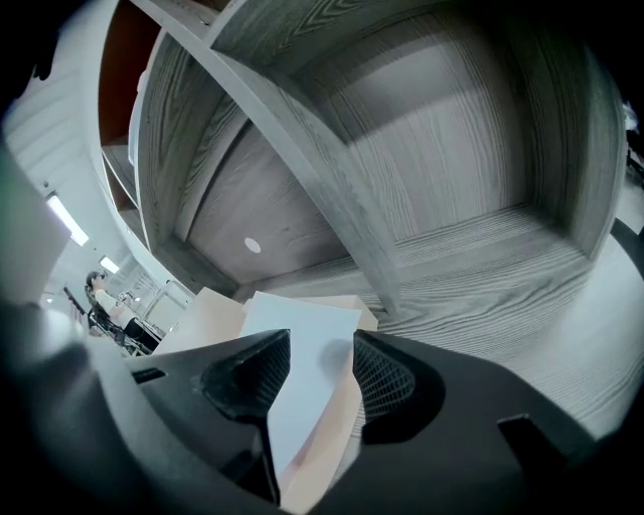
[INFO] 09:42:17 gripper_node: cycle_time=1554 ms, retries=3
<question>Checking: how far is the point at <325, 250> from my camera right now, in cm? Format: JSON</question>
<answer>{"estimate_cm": 30.6}</answer>
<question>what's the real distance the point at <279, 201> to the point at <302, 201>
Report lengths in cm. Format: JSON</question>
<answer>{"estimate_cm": 4.5}</answer>
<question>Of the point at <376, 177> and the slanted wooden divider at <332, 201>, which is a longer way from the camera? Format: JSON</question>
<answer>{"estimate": "point at <376, 177>"}</answer>
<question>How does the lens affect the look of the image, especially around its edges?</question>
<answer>The view is strongly warped like a fisheye shot, with dark corners around the edges.</answer>
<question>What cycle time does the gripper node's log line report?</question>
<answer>The log line reports a cycle time of 1554 ms.</answer>
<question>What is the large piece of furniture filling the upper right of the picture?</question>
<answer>A wooden shelving unit</answer>
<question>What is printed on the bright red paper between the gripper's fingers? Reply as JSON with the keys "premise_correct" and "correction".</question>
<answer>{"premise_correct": false, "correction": "The paper between the fingers is white, not bright red, and no printing can be seen on it."}</answer>
